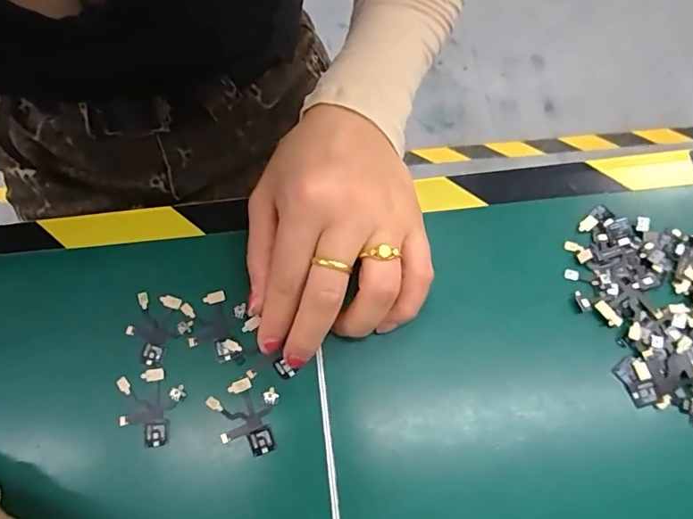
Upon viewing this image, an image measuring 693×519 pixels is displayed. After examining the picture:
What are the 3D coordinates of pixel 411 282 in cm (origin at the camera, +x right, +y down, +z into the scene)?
(2.8, 1.0, 22.7)

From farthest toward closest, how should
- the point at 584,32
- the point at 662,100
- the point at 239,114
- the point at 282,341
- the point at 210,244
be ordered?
the point at 584,32
the point at 662,100
the point at 239,114
the point at 210,244
the point at 282,341

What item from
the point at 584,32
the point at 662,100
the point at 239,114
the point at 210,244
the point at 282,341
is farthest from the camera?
the point at 584,32

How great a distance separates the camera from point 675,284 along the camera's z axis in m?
0.259

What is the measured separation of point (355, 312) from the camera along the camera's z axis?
0.221 metres

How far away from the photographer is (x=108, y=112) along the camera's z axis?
1.272ft

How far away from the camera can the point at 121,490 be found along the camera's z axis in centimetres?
22.0

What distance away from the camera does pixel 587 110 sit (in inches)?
47.32

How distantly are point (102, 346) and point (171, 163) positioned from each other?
0.203 meters

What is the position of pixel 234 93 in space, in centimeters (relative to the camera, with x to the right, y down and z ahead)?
(-9.4, -13.8, 41.0)

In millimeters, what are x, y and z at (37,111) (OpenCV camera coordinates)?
(-262, -125, 407)

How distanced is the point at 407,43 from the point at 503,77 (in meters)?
1.084

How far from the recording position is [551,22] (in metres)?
1.339

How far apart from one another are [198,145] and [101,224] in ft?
0.528

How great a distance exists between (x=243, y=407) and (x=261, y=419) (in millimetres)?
10

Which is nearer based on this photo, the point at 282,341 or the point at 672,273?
the point at 282,341

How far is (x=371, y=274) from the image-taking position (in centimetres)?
21.6

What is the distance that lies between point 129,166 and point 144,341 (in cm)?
22.6

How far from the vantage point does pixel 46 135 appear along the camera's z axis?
15.65 inches

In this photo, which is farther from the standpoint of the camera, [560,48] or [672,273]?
[560,48]

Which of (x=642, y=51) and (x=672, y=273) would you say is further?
(x=642, y=51)

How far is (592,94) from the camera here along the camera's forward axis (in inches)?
48.01

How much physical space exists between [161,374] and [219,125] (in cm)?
24.1
